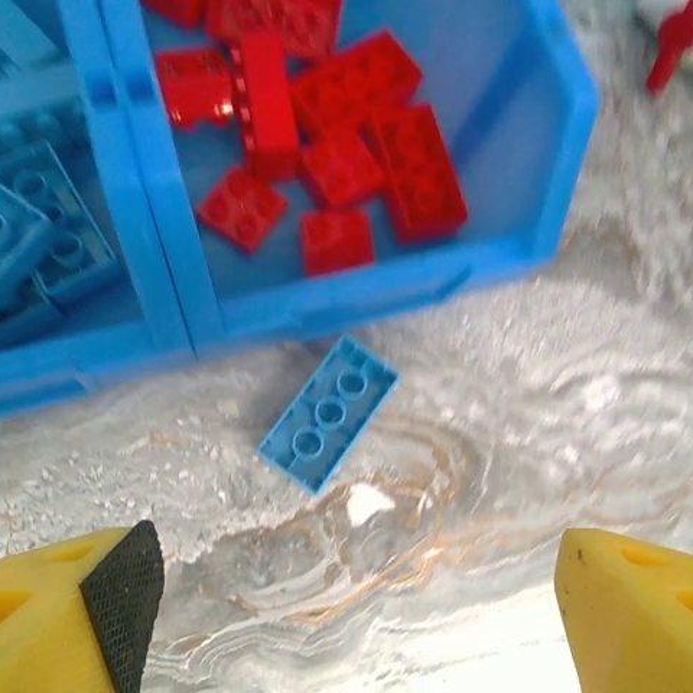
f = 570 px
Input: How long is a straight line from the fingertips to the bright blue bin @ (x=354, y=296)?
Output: 137 millimetres
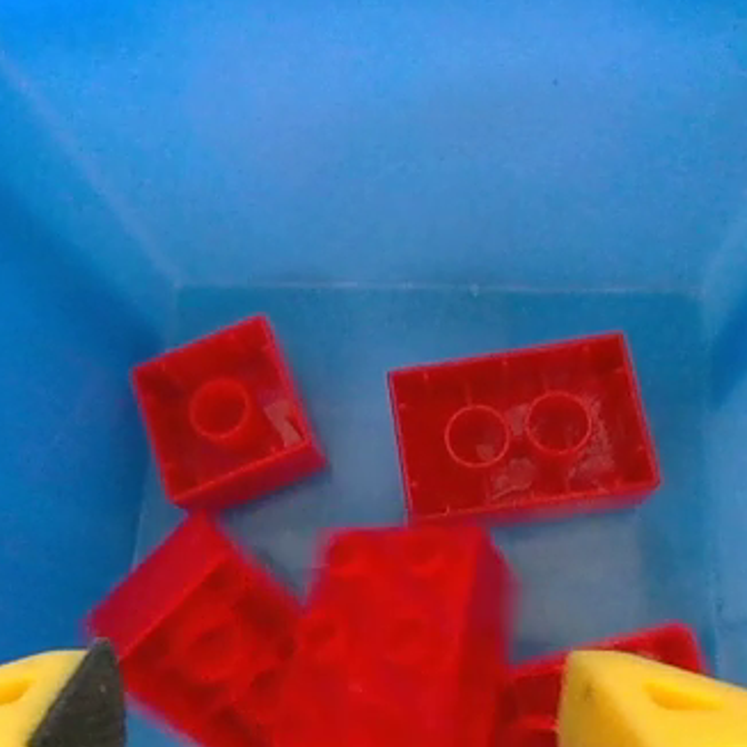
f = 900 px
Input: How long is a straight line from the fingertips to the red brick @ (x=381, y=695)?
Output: 66 millimetres
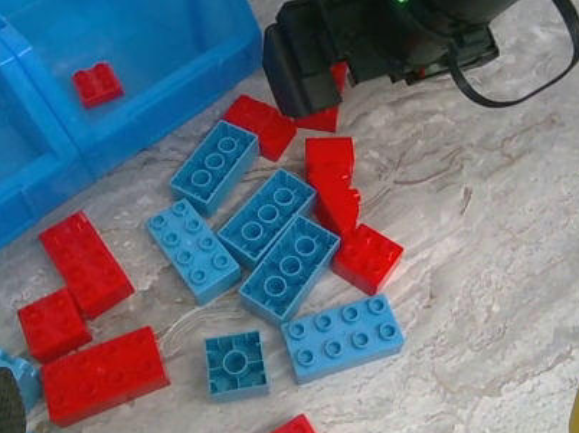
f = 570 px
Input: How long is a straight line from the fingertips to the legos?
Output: 276 millimetres
